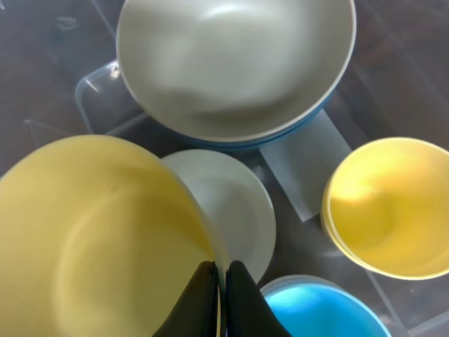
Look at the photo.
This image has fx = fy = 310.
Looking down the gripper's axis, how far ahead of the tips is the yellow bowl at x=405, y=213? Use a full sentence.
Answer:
The fingertips would come level with the yellow bowl at x=405, y=213 after a forward move of 110 mm.
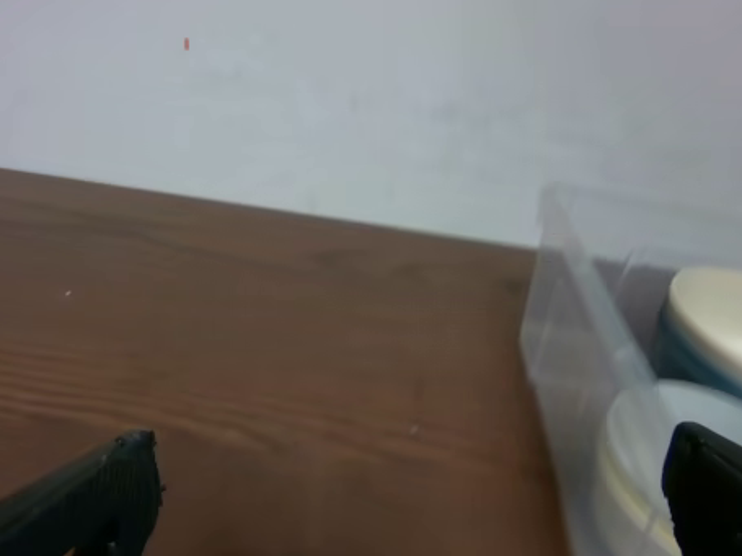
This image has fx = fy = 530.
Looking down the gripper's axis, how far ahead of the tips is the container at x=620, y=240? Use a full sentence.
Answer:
The fingertips would come level with the container at x=620, y=240 after a forward move of 328 mm.
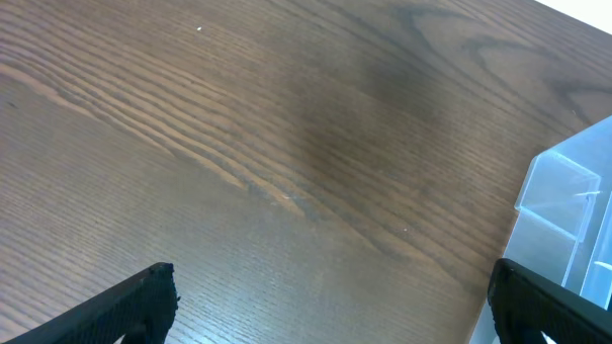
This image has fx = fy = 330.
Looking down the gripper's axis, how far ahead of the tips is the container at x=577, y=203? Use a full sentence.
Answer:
The fingertips would come level with the container at x=577, y=203 after a forward move of 210 mm.
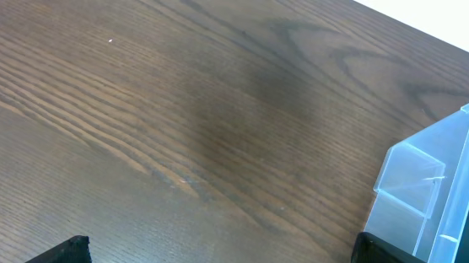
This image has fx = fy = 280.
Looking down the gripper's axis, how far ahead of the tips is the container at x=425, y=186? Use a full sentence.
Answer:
The fingertips would come level with the container at x=425, y=186 after a forward move of 210 mm.
